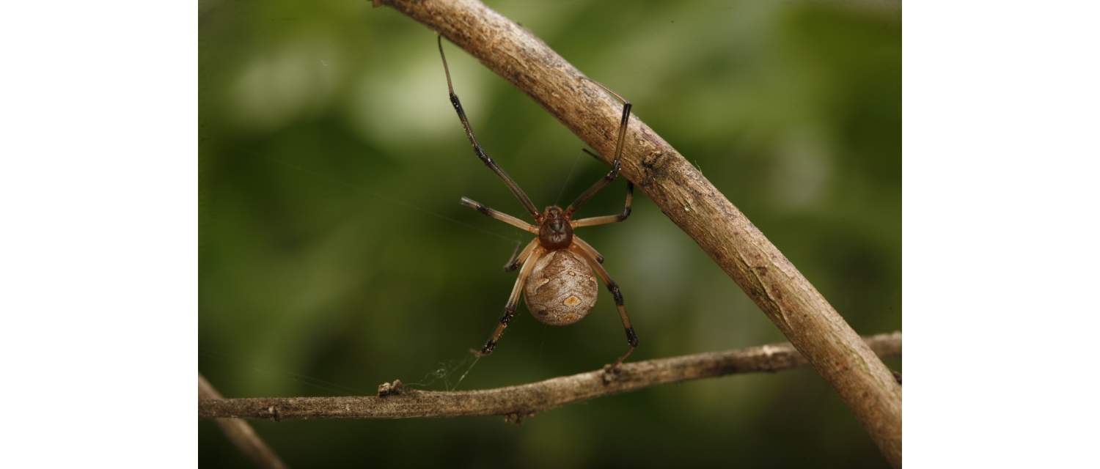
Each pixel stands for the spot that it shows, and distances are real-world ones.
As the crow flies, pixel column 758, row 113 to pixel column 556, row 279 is four centimetres.
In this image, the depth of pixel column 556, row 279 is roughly nine centimetres.
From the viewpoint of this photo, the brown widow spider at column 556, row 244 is nine centimetres away.
